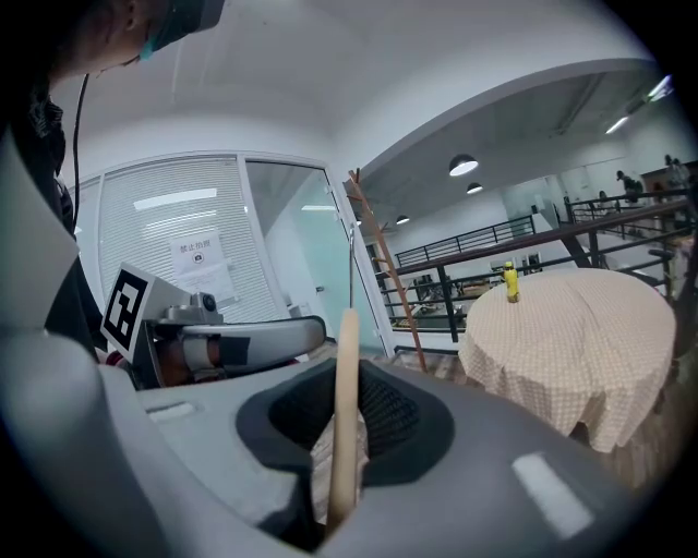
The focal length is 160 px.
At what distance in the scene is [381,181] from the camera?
4.982 m

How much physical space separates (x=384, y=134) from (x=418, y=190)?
5680mm

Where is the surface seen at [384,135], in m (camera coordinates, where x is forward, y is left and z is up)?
(1.355, -0.359, 1.445)

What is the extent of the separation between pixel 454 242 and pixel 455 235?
28.3 cm

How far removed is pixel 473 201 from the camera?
505.9 centimetres

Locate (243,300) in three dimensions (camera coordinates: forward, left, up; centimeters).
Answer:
(99.5, 70.8, -15.4)

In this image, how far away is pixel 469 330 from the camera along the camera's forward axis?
2.092ft

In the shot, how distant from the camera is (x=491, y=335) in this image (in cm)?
53.7

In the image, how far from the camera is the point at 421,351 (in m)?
0.996

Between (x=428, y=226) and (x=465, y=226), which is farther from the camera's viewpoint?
(x=428, y=226)

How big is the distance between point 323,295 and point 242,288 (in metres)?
1.505

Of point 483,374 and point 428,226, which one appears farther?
point 428,226

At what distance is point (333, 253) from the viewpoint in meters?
2.042

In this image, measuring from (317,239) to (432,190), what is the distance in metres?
5.888

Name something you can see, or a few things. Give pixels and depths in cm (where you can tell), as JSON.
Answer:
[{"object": "thin pale strip", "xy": [345, 403], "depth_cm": 8.4}, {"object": "yellow bottle", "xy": [509, 281]}]

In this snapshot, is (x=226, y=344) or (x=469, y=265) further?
(x=469, y=265)

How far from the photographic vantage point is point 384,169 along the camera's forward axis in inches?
168.86

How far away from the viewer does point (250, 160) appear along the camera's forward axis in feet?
3.776
